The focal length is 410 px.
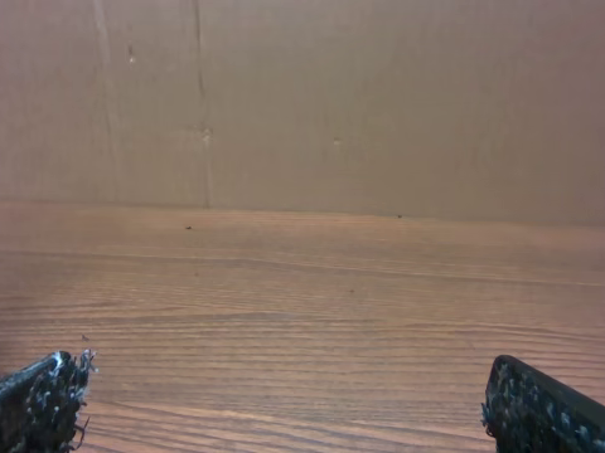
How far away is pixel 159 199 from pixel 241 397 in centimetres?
41.7

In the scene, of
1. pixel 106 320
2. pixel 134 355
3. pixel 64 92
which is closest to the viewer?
pixel 134 355

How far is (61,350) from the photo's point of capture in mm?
355

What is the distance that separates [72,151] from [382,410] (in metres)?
0.583

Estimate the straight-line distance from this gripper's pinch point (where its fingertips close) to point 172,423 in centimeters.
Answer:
24.3

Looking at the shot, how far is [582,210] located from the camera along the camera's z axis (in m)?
0.613

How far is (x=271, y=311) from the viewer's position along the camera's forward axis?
0.412 metres

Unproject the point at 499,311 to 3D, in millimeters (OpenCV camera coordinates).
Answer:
(201, 87, 422)

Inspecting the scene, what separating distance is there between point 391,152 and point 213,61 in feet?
0.925

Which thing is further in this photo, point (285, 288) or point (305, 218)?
point (305, 218)

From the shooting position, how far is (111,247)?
1.720ft

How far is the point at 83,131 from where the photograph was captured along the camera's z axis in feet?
2.000

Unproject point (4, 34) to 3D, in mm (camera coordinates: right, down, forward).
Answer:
(-421, -272, 559)

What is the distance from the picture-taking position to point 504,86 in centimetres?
54.9

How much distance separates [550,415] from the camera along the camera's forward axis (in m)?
0.074

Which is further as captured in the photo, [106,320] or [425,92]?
[425,92]

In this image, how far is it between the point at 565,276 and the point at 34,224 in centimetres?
70.4

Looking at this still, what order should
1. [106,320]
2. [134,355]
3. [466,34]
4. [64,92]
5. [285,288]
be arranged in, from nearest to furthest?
[134,355]
[106,320]
[285,288]
[466,34]
[64,92]

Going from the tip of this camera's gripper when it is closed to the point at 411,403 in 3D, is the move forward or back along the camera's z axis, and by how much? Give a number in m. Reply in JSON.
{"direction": "forward", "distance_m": 0.220}

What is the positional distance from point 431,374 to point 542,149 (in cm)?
40.5

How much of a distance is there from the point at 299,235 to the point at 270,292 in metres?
0.139

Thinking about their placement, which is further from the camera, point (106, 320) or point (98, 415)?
point (106, 320)

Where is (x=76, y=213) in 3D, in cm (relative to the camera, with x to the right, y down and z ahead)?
(-34.8, -2.0, 61.7)

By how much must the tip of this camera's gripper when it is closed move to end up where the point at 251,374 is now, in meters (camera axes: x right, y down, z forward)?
(-0.039, 0.088, 0.242)

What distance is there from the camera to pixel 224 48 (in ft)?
1.811

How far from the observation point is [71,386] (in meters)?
0.086

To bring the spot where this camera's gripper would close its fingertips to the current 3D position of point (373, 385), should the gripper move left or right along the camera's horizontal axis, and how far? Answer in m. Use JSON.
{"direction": "right", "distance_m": 0.060}
